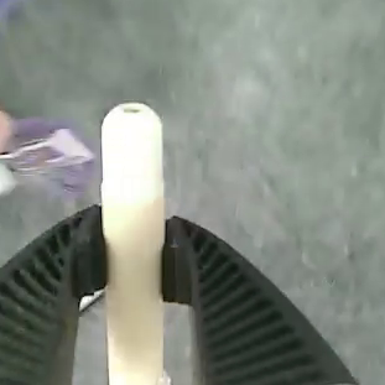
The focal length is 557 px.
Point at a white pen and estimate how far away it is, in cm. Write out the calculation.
Pixel: (133, 169)
Edges: (107, 270), (162, 268)
Span in pixels = √((162 − 107)² + (270 − 268)²) = 55 px
Real span ≈ 1.3 cm
Depth = focal length × real span / span in pixels = 557 × 1.3 / 55 = 13.2 cm
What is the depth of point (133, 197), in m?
0.122
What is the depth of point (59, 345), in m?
0.092
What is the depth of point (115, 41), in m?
0.285
